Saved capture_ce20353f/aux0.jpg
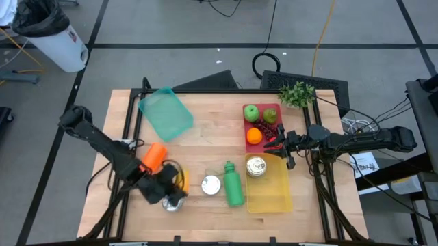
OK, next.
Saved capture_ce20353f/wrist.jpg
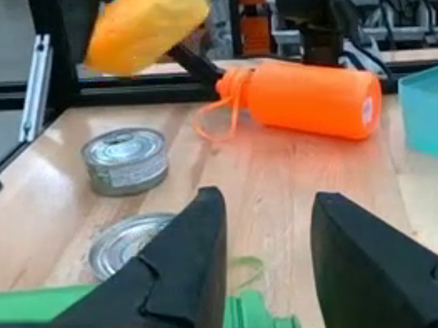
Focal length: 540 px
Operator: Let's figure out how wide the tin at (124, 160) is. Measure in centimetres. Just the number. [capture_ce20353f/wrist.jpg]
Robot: 7.5
